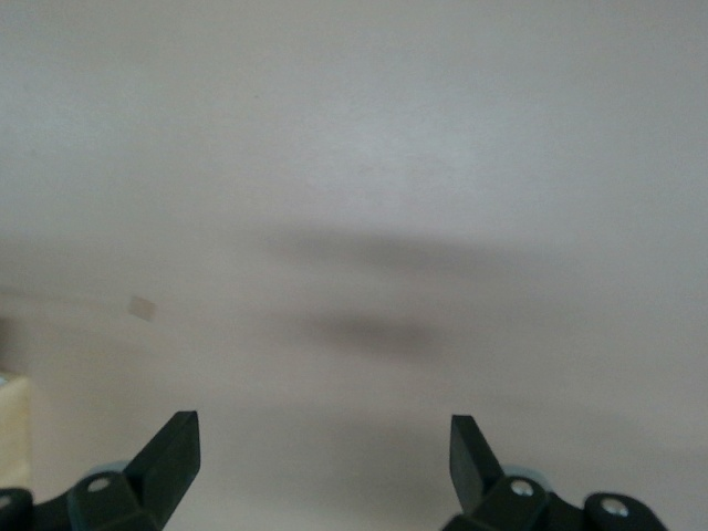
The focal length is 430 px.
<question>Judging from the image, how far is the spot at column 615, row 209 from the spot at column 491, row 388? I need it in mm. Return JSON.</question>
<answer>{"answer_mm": 215}</answer>
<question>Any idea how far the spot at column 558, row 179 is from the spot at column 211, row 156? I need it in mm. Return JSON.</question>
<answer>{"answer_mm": 342}</answer>
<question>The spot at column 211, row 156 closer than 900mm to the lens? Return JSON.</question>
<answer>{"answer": true}</answer>
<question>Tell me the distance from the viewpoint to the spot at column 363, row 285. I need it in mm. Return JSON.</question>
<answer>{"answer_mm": 442}</answer>
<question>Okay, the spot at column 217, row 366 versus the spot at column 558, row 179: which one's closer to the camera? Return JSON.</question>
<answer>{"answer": "spot at column 558, row 179"}</answer>
